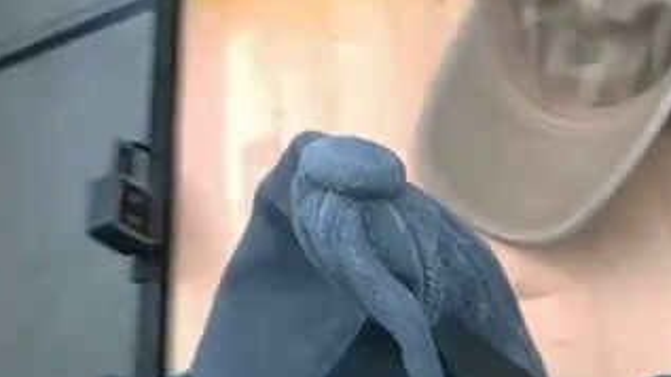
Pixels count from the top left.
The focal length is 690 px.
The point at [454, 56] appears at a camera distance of 44.3 cm.
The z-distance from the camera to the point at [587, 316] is 36.5 cm.
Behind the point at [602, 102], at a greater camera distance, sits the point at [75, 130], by 165.7 cm.
